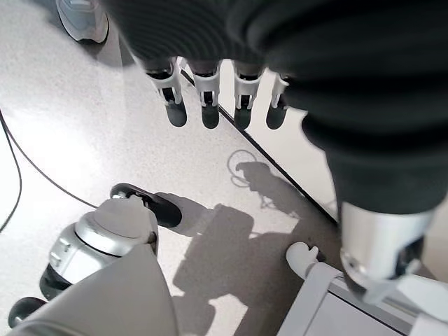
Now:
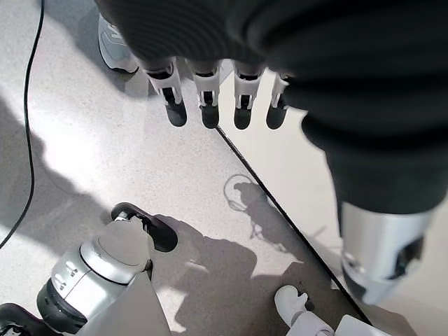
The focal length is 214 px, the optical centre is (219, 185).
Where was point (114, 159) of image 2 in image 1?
[101, 141]
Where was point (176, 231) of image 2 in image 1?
[179, 206]
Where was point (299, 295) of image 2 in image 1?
[309, 249]
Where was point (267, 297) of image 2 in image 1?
[278, 257]
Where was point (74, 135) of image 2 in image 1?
[53, 120]
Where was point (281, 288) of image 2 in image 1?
[291, 245]
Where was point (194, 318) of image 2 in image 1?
[210, 286]
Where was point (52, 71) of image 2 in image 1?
[15, 54]
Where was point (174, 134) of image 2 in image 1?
[159, 105]
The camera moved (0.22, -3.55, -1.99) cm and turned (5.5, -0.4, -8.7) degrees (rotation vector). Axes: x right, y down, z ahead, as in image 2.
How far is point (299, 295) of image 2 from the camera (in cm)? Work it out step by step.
Match in image 1: (309, 249)
Lens distortion: small
With the camera's turn undone = (309, 249) rotated by (-5.5, 0.4, 8.7) degrees = (301, 286)
Disparity in y = 286 - 295 = -9 px, too small to triangulate
Estimated depth ≈ 72.5 cm
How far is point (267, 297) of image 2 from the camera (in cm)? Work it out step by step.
Match in image 1: (278, 257)
Lens distortion: small
With the camera's turn undone = (278, 257) rotated by (-5.5, 0.4, 8.7) degrees = (268, 290)
Disparity in y = 290 - 297 = -7 px, too small to triangulate
Estimated depth ≈ 70.8 cm
